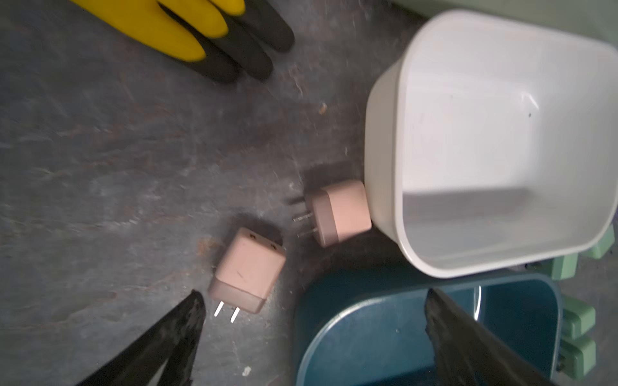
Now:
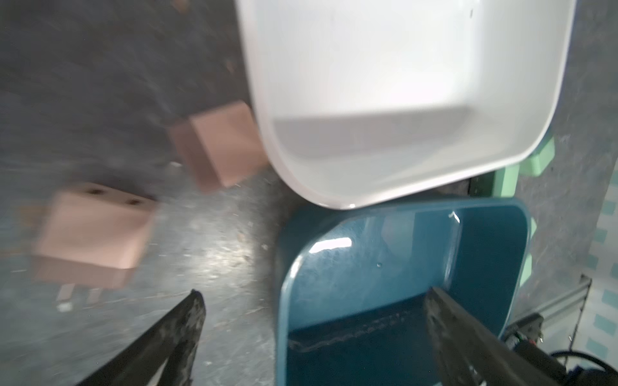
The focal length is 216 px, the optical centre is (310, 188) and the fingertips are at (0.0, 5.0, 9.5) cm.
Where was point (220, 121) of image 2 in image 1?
[345, 194]
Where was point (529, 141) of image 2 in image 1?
[592, 234]
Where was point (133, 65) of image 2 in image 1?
[286, 149]
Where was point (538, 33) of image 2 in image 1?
[596, 140]
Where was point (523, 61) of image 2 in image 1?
[582, 160]
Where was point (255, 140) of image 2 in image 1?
[365, 210]
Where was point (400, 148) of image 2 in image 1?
[465, 221]
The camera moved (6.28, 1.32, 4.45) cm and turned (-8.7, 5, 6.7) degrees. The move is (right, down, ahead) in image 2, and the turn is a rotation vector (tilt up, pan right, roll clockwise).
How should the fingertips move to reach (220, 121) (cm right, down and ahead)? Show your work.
Same point in image 1: (345, 194)
Lens distortion: small
Corrected for the turn = (345, 194) rotated by (8.7, -5, -6.7) degrees = (325, 158)
Shift in x = 325 - 220 = 105 px
Pixels from centre = 325 - 310 = 15 px
Depth = (focal length * move right - pixels from centre * move ahead) / shift = (216 * 6.28 - 15 * 4.45) / 105 = (1356.48 - 66.75) / 105 = 1289.73 / 105 = 12.3 cm
Right of the camera: about -5.2 cm
Down from the camera: about -3.5 cm
Offset = (right, down, depth) - fingertips = (-5.2, -3.5, 12.3) - (0.0, 5.0, 9.5) = (-5.2, -8.5, 2.8) cm
Between the fingers? no
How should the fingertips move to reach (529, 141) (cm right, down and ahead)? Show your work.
Same point in image 1: (592, 234)
Lens distortion: small, but non-square pixels can throw off triangulation
Estimated depth: about 18.6 cm
Right of the camera: about 18.9 cm
Down from the camera: about -3.8 cm
Offset = (right, down, depth) - fingertips = (18.9, -3.8, 18.6) - (0.0, 5.0, 9.5) = (18.9, -8.8, 9.1) cm
Between the fingers? no
